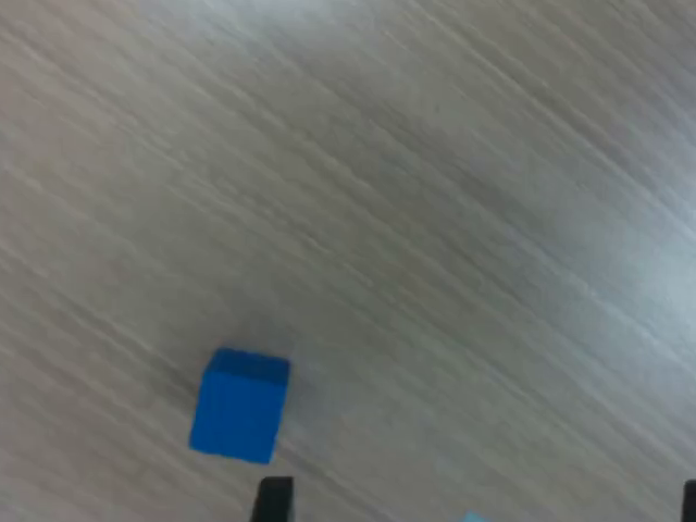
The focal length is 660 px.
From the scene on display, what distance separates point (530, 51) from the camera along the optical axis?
0.21 m

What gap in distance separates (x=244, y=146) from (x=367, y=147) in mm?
39

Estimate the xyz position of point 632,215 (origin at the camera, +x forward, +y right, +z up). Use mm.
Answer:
(224, 95, 16)

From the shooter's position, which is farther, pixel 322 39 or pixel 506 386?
pixel 506 386

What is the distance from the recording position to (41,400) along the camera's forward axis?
22.0 centimetres

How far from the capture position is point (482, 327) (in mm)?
227

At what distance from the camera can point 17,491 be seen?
0.736 feet

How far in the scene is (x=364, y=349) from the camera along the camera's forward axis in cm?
22.5

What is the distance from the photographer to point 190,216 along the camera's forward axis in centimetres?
21.5

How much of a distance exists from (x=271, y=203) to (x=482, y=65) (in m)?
0.08

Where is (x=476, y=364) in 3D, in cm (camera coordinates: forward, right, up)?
(22.9, 4.5, -3.5)

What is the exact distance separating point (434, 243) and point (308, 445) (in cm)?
8.2

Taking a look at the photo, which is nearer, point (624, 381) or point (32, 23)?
point (32, 23)

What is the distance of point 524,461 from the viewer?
235 millimetres

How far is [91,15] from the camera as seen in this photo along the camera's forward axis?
0.20 meters

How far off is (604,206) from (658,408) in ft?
0.24

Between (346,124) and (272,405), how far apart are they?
9.1cm

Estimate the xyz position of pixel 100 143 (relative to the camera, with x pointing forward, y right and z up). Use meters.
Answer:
(0.209, -0.077, 0.038)

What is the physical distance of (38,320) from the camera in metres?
0.22

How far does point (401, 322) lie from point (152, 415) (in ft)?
0.29
